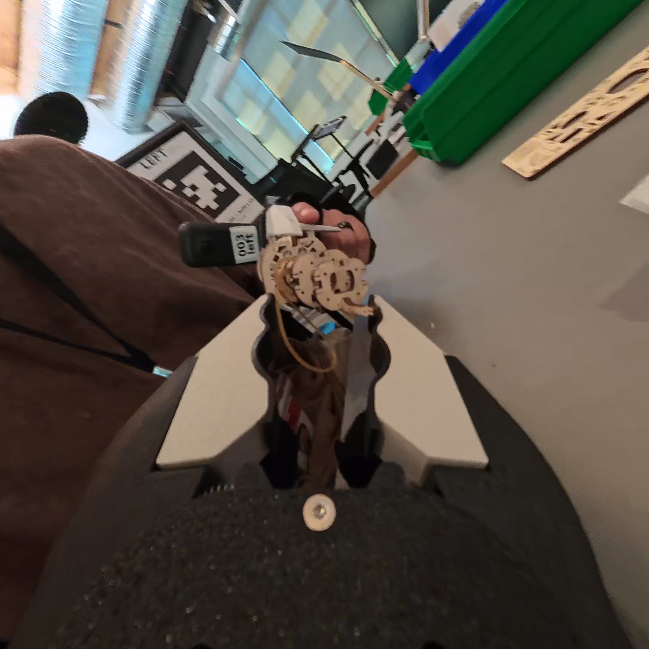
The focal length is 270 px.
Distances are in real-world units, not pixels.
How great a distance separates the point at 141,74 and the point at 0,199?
13.065 ft

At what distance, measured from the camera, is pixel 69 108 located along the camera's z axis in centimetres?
136.1

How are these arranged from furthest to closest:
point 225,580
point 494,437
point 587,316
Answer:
1. point 587,316
2. point 494,437
3. point 225,580

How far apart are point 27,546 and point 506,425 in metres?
0.333

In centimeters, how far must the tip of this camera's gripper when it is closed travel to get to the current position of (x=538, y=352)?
13.0

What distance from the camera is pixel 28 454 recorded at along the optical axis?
215 millimetres

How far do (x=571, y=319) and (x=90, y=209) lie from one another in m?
0.453

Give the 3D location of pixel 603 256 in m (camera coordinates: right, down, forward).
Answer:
(0.170, -0.042, 0.166)

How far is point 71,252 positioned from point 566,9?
63.9 cm

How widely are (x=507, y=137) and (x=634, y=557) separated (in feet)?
1.521

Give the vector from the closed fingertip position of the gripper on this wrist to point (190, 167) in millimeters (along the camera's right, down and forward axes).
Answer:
(-340, -384, 541)

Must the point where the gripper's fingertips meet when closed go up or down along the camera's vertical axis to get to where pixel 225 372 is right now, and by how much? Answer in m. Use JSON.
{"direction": "down", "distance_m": 0.030}

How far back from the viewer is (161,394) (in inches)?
3.06

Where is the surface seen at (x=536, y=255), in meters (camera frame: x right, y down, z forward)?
(0.160, -0.052, 0.205)

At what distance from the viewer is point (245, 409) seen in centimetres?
7.3

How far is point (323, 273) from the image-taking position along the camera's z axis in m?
0.127

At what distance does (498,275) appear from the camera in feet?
0.734

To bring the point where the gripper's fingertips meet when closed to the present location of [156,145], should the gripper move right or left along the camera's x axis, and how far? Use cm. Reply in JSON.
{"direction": "left", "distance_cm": 40.5}

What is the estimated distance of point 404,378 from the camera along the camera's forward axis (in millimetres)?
83

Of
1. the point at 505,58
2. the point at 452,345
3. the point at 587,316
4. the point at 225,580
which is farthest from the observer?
the point at 505,58

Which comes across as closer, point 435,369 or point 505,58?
point 435,369

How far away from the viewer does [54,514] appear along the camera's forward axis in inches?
8.48

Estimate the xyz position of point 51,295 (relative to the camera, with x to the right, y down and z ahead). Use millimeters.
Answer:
(-257, -27, 257)

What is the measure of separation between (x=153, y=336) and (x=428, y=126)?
479 mm

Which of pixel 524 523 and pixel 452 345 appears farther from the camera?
pixel 452 345

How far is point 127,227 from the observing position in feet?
1.061

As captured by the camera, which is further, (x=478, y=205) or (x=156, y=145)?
(x=156, y=145)
